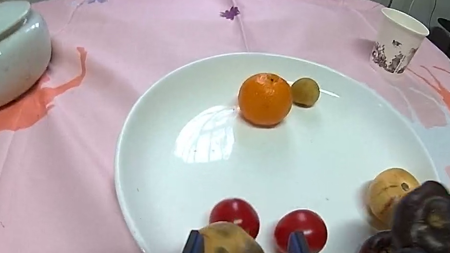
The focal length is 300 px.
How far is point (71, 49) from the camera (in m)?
0.283
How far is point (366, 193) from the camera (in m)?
0.228
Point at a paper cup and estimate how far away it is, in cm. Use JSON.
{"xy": [401, 36], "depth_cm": 31.4}
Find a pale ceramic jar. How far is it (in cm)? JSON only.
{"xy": [8, 46], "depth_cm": 20.0}
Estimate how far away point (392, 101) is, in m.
0.325
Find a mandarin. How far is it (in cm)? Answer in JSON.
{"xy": [265, 101], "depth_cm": 23.7}
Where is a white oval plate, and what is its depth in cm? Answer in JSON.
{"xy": [187, 153], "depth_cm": 22.5}
